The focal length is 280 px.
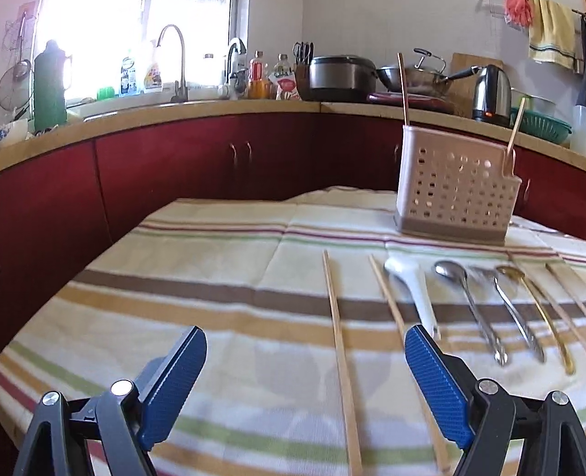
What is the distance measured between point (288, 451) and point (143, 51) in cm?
140.4

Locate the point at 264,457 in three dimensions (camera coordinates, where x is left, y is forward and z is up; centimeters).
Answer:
(1.8, 11.9, -11.9)

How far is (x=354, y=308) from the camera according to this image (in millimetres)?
236

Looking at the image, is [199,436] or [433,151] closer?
[199,436]

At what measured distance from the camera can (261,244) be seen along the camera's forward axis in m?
0.34

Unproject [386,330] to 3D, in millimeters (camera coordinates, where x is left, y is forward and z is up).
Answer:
(-75, 210, -74)

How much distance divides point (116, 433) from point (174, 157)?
678 mm

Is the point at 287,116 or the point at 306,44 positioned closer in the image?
the point at 287,116

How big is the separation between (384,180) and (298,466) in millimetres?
926

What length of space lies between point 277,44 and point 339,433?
1817mm

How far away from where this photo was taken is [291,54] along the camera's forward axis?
1.22 m

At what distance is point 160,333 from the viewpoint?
20.5cm

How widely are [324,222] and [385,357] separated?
247 millimetres

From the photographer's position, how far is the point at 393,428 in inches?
5.19

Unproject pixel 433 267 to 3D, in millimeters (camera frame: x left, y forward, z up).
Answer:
(-162, 295, -32)

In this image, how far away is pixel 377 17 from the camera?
1166mm

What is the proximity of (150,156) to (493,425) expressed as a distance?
2.292 feet

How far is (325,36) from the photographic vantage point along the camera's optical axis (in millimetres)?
1418

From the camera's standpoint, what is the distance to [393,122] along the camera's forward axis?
82.8 centimetres

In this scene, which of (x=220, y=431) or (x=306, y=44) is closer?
(x=220, y=431)

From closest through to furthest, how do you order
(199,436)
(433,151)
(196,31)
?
(199,436) → (433,151) → (196,31)

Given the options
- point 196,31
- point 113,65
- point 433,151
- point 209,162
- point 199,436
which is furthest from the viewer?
point 196,31

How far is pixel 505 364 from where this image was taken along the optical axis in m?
0.16
